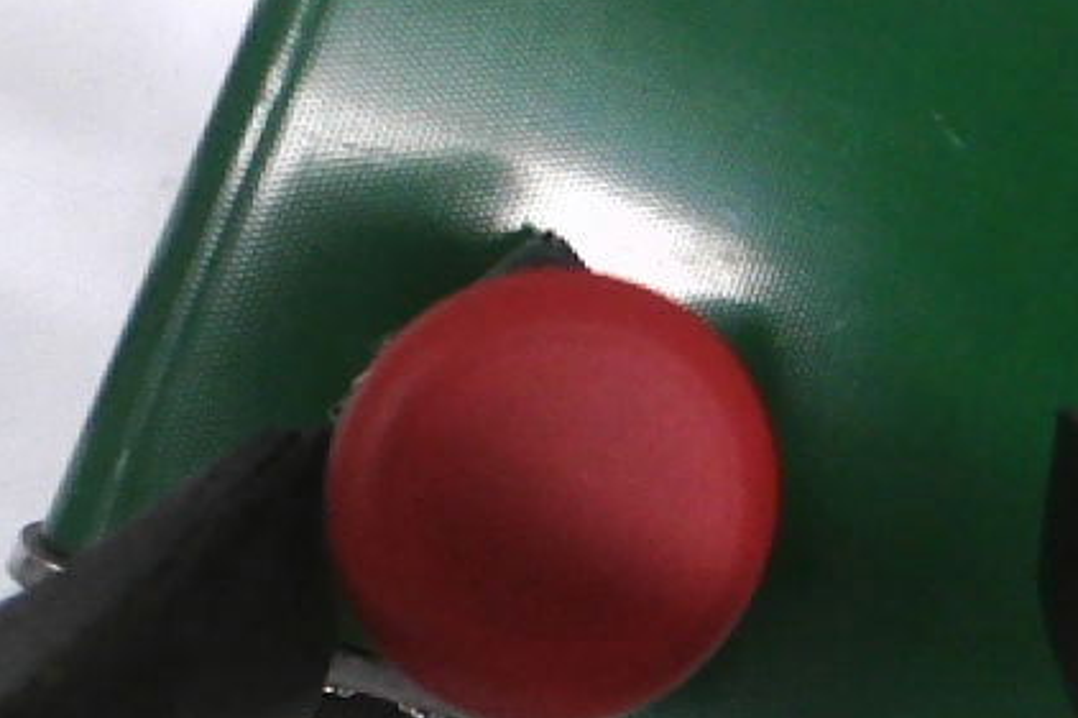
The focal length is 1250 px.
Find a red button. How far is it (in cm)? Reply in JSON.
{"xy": [555, 491], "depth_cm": 10.9}
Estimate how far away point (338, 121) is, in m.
0.174
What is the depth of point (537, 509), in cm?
10.8
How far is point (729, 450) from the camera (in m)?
0.112
